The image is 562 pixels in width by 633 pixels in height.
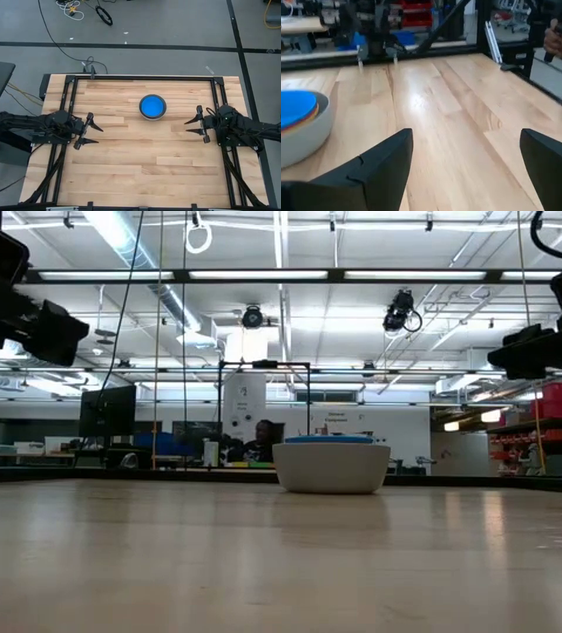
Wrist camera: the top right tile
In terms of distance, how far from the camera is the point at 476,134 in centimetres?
37.3

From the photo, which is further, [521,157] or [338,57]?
[338,57]

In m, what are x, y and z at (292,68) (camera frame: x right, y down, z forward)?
(-0.398, -0.117, 0.726)

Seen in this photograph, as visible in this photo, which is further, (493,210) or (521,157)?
(521,157)

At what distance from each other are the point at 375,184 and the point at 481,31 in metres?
0.796

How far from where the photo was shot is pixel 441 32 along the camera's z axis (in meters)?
0.753

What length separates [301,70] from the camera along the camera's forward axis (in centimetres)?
72.1

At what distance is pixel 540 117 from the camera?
0.404 metres

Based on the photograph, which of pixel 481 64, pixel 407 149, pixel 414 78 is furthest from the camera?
pixel 481 64

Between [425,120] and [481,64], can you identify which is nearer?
[425,120]

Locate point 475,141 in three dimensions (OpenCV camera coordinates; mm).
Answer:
(91, 59, 359)

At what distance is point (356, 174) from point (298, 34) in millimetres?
2525

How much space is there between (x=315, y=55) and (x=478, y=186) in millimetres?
751

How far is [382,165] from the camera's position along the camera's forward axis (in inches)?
2.86

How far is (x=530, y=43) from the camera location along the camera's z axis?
0.826 m

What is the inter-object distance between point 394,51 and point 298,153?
508 mm

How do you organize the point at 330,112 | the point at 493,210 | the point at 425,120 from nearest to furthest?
the point at 493,210, the point at 330,112, the point at 425,120

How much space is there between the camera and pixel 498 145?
1.124 feet

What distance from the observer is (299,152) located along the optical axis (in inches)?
13.12

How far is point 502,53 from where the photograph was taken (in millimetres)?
814

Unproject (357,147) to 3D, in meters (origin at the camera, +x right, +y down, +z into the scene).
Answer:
(-0.101, 0.068, 0.367)

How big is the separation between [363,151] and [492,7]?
2.133ft

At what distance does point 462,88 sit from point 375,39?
35.5 centimetres
